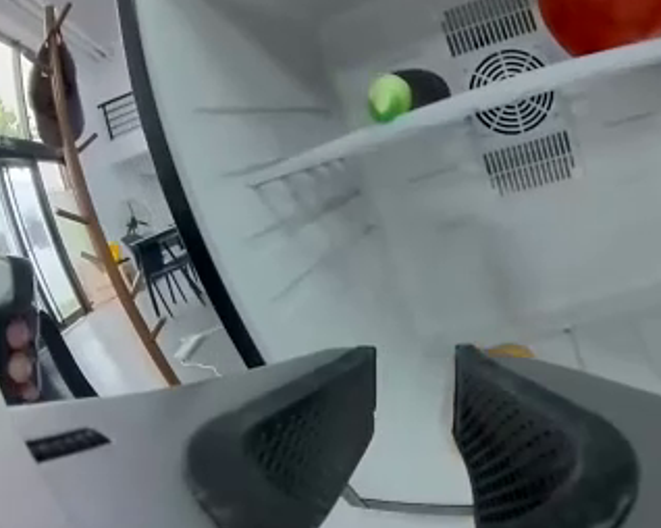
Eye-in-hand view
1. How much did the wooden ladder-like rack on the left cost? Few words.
Can't tell from a photo
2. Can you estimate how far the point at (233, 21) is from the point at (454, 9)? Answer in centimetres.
20.0 cm
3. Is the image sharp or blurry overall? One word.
Blurry
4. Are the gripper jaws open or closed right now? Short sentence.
The gripper jaws are open.
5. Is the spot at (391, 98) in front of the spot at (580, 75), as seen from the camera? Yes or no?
No
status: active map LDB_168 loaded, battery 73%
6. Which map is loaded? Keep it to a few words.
LDB_168
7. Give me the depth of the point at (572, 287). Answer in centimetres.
28.3 cm
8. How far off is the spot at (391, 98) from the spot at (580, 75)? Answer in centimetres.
9.3 cm
